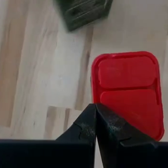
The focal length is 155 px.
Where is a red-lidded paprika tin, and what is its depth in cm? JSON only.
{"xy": [128, 91], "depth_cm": 10.8}
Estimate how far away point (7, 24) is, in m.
0.20
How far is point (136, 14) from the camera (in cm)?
19.1
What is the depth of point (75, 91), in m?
0.19
